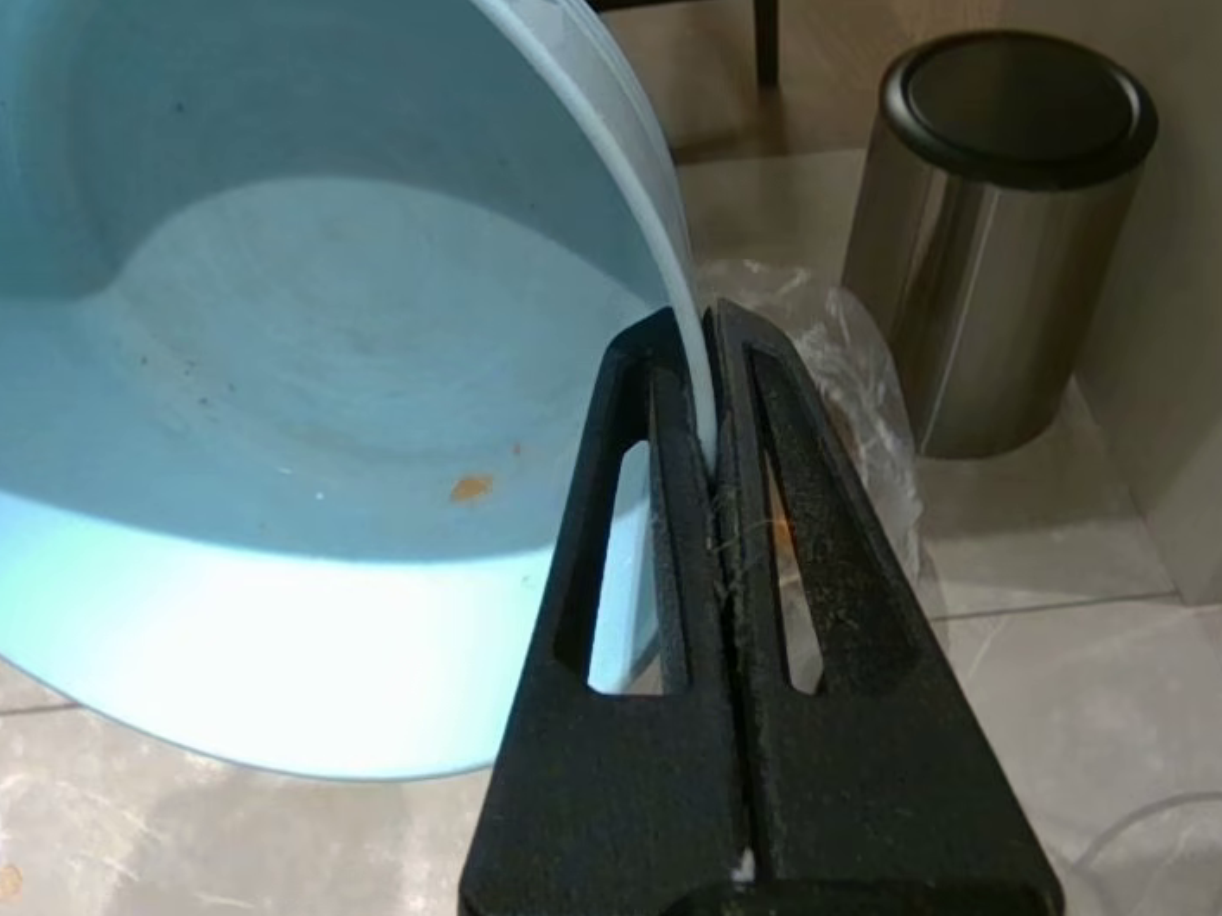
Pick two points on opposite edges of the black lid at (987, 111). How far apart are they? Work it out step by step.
Actual size: about 19.8 cm
Opposite edges: (884, 111), (1155, 111)
Size in the image = 1155 - 884 = 271 px
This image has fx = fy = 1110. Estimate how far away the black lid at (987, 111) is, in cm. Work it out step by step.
Depth = focal length * actual size / size in the image = 1110 * 19.8 / 271 = 81.1 cm
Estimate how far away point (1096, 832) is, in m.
0.783
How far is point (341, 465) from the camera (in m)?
0.175
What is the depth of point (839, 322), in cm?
66.7
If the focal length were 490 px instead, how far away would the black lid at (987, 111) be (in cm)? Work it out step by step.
Depth = focal length * actual size / size in the image = 490 * 19.8 / 271 = 35.8 cm
